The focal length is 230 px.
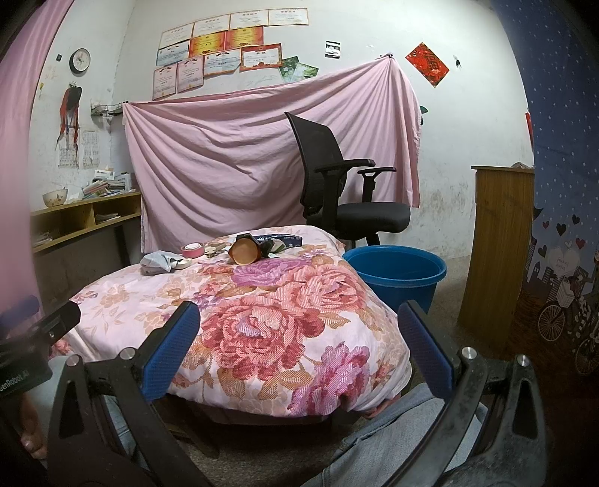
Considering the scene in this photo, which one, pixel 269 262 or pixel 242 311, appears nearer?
pixel 242 311

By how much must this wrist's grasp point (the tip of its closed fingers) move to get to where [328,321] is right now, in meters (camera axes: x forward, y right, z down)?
(0.106, 0.035, 0.052)

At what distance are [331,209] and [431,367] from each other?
0.81 metres

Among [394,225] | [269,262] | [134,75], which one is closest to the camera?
[269,262]

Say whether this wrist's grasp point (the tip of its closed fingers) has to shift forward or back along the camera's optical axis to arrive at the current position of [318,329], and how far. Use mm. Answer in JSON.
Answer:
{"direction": "forward", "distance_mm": 97}

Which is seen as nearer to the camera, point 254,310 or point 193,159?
point 254,310

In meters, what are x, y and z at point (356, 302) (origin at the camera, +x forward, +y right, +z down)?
(0.273, 0.078, 0.080)

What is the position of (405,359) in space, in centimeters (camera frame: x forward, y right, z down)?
(25.8, 15.1, 16.4)

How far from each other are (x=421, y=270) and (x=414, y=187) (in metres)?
0.92

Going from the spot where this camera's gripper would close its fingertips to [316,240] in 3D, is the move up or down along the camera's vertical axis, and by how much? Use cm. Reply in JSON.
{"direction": "up", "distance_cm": 3.3}

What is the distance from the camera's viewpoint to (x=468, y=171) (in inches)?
55.20

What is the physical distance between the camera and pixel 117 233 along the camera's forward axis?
1359mm

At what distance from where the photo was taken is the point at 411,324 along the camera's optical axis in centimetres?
9.0

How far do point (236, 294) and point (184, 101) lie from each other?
4.670 ft

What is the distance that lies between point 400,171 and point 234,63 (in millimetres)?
1316

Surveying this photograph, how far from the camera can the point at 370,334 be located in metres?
0.23

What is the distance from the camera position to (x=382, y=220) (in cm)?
80.5

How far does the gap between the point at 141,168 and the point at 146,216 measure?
12.55 inches

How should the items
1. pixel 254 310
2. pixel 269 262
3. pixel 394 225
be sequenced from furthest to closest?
pixel 394 225
pixel 269 262
pixel 254 310

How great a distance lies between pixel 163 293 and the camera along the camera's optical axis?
0.34m

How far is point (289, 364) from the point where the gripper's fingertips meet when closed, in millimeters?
112

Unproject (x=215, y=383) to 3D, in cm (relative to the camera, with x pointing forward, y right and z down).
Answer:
(19.6, -8.3, 15.1)

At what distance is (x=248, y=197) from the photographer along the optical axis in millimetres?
1325

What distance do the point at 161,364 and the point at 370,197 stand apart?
4.410 ft

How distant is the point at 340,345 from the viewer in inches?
8.20

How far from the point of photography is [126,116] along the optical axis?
109.0 cm

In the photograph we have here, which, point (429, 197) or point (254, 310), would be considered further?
point (429, 197)
